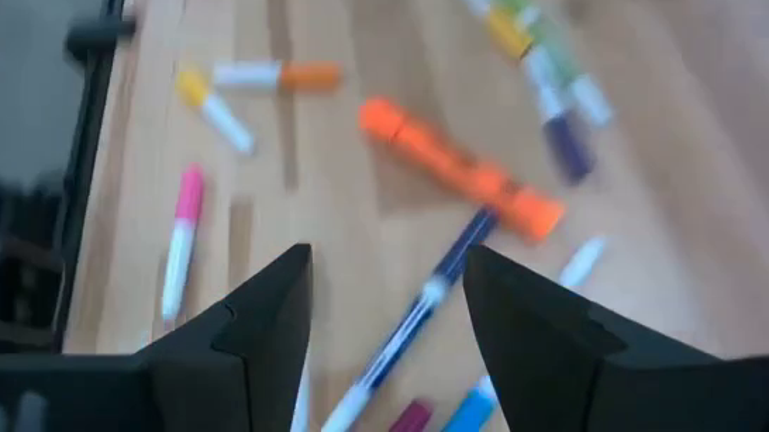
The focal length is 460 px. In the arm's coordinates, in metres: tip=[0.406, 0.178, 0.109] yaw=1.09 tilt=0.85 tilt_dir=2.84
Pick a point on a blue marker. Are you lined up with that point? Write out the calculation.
Blue marker: pixel (421, 313)
Where the gripper would land if lowered vertically: (415, 333)
Offset right in the image ≈ 0.004 m
Offset up in the image ≈ 0.010 m
Image right, in the arm's axes = (cos(yaw), sin(yaw)) = (cos(1.09), sin(1.09)) = (0.462, 0.887)
Image up, in the arm's axes = (-sin(yaw), cos(yaw)) = (-0.887, 0.462)
Move = offset right * image right + offset up * image up = 0.004 * (0.462, 0.887) + 0.010 * (-0.887, 0.462) = (-0.007, 0.008) m
Goal = tip + move = (0.406, 0.178) + (-0.007, 0.008) = (0.399, 0.186) m
Length of the move = sqrt((-0.007)^2 + 0.008^2) = 0.011 m
Lined up (within 0.02 m)? 0.011 < 0.02, so yes
